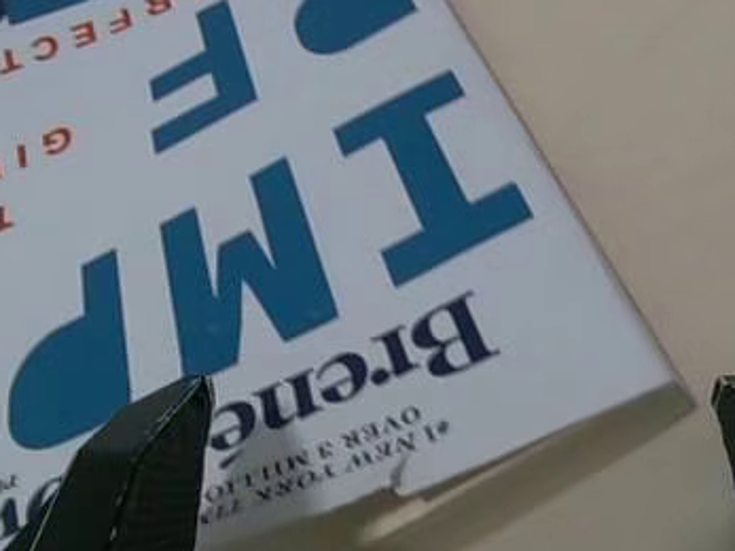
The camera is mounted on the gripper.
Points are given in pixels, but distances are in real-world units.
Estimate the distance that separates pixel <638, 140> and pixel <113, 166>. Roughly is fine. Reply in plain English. roughly 10 cm
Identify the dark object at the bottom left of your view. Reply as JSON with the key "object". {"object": "gripper finger"}
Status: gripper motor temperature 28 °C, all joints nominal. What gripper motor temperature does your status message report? 28 °C
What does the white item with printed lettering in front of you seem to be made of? It seems to be made of paper or card.
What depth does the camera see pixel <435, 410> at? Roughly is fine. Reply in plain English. 12 cm.
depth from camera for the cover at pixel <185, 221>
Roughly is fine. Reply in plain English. 16 cm or so.
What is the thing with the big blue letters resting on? The book is lying on a plain beige surface.
